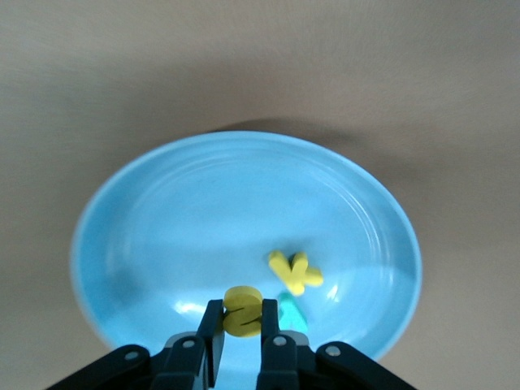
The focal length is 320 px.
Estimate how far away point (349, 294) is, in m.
0.204
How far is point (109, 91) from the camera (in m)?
0.155
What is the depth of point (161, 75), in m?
0.152
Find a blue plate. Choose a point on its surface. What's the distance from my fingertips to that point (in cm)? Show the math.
Where the fingertips would meet: at (242, 317), depth: about 16.4 cm
Blue plate: at (162, 211), depth: about 17.9 cm
Ahead = object depth - fingertip depth = 17.9 - 16.4 = 1.5 cm
Right of the fingertips: about -4.6 cm
Down from the fingertips: about -5.5 cm
Total distance = sqrt(ahead^2 + right^2 + down^2) = sqrt(1.5^2 + (-4.6)^2 + (-5.5)^2) = 7.3 cm
